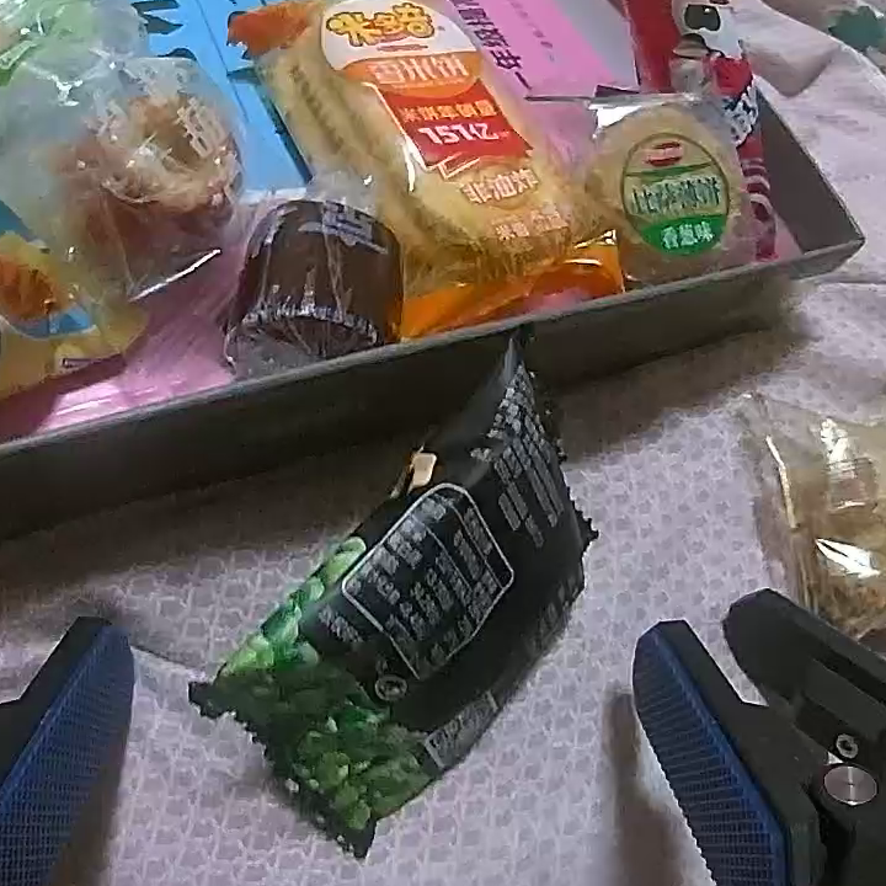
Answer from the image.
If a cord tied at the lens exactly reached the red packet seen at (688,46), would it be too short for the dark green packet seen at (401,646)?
No

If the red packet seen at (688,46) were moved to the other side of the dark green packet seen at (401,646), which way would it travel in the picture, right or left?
Left

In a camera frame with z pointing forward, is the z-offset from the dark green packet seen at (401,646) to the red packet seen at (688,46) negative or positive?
Positive

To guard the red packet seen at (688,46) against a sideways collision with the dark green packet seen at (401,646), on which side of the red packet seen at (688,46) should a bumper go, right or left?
Left

